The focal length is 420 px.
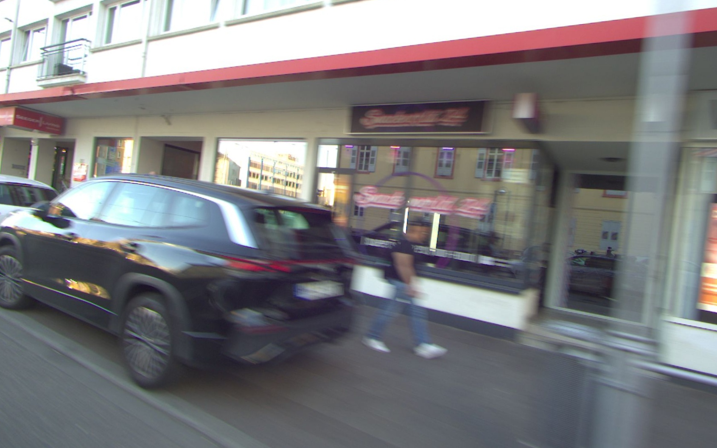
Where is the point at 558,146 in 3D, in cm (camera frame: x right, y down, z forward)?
(286, -107, 597)

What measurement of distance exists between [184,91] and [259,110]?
4.81ft

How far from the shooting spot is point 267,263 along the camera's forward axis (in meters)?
3.04

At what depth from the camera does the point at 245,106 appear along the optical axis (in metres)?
8.54

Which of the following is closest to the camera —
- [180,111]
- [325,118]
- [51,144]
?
[325,118]

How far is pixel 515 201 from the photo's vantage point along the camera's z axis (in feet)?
92.5

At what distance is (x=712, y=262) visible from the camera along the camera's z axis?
4.78 m

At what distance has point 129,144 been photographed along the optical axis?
1393cm

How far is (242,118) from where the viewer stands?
9.11 meters

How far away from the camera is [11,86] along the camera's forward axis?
51.8ft

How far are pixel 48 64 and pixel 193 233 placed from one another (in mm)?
15262

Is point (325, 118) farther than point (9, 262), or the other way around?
point (325, 118)

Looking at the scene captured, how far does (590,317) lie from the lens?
24.2 ft

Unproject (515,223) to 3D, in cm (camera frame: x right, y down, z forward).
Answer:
(1059, 0, 2812)

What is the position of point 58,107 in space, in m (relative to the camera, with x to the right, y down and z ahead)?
(-8.16, -3.04, 11.45)

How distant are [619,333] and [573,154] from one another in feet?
8.71

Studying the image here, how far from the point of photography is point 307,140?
318 inches

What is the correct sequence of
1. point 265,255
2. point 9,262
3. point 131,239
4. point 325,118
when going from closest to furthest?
1. point 265,255
2. point 131,239
3. point 9,262
4. point 325,118

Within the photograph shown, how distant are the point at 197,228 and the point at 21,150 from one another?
701 inches

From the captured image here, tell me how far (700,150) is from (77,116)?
14552mm

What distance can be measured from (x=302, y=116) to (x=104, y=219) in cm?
486

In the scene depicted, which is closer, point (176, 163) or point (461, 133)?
point (461, 133)

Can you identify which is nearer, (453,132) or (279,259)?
(279,259)
